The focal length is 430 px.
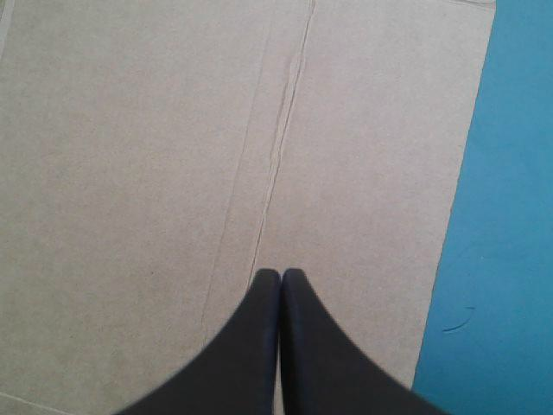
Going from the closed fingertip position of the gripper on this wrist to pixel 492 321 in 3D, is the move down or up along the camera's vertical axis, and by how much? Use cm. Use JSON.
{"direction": "down", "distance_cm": 3.8}

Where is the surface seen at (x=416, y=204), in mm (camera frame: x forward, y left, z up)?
(236, -78, -9)

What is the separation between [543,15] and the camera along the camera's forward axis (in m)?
0.23

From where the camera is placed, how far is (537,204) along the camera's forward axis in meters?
0.23

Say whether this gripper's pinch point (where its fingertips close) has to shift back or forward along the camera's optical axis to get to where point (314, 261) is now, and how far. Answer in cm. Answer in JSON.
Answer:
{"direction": "forward", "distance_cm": 11.7}

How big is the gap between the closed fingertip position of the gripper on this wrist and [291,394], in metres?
0.04

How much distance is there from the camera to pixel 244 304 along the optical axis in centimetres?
9.6

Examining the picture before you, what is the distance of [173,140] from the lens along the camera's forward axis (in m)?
0.25

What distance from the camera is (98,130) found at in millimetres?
260

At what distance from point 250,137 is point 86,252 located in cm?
11.8

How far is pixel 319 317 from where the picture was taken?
0.09m

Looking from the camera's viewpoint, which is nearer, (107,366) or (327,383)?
(327,383)

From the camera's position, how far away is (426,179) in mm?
236

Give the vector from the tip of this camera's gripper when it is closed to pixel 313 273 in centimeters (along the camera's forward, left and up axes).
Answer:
(11.7, -2.0, -1.6)

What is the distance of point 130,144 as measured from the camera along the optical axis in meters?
0.26

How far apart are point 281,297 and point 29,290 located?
0.22 m

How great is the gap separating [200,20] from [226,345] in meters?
0.22

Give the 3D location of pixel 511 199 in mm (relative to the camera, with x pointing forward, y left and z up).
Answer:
(230, -126, -6)

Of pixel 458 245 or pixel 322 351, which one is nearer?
pixel 322 351

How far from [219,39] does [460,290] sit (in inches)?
7.75

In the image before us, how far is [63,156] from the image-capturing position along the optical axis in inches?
10.25

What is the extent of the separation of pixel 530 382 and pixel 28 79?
1.093 feet

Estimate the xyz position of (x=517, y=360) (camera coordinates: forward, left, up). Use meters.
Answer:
(0.224, -0.126, -0.090)

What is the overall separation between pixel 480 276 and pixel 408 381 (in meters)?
0.07
